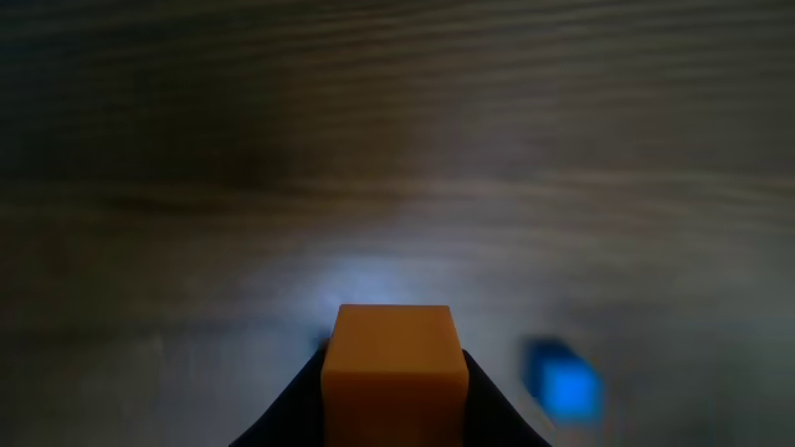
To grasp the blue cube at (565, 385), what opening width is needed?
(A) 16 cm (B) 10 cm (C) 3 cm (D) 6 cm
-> C
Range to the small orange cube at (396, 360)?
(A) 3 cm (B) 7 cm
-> B
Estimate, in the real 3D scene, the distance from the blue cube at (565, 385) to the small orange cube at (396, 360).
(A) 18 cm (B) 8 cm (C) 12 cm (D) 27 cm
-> A
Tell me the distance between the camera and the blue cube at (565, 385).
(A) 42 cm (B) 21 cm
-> B
